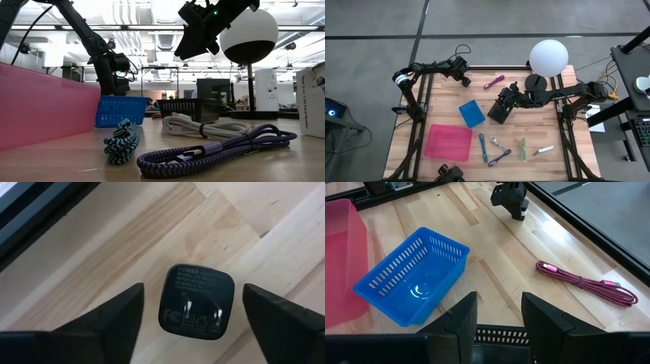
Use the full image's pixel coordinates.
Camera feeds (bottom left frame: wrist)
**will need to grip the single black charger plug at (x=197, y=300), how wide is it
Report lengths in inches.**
1.2

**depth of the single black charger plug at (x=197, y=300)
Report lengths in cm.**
8.4

